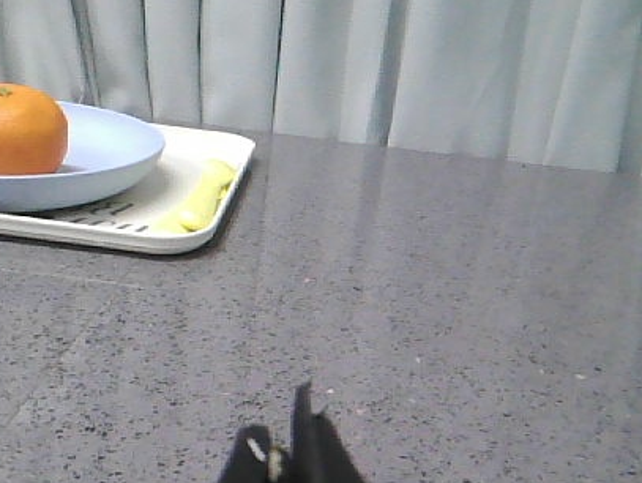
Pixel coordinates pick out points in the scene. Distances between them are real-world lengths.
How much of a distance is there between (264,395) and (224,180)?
0.26m

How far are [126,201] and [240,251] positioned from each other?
0.332 ft

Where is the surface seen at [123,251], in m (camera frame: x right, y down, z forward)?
(-0.111, 0.006, 0.432)

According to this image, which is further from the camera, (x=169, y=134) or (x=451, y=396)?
(x=169, y=134)

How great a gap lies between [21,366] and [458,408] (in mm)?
178

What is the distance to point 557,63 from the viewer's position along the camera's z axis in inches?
27.86

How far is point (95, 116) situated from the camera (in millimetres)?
604

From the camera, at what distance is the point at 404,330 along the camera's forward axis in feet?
1.24

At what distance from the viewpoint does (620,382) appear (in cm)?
35.6

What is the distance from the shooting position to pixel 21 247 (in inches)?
16.68

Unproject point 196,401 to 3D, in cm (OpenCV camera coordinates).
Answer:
(-4.9, 6.2, 29.9)

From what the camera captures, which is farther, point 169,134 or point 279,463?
point 169,134

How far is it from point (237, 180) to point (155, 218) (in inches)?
3.25

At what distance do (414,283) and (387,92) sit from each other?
345 millimetres

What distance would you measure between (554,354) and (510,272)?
0.333 ft

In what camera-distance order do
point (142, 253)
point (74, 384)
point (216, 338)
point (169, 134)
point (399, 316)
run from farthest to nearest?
point (169, 134) > point (142, 253) > point (399, 316) > point (216, 338) > point (74, 384)

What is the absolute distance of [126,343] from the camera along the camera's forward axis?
0.34 metres

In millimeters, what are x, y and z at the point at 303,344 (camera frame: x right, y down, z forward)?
(-8, 47, 352)

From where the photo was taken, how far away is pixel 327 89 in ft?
2.43

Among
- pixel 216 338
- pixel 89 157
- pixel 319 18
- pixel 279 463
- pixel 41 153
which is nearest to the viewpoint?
pixel 279 463

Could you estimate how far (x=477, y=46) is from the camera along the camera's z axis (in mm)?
710

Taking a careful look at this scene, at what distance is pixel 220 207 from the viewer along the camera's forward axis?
1.577 feet

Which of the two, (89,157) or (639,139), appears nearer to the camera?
(89,157)
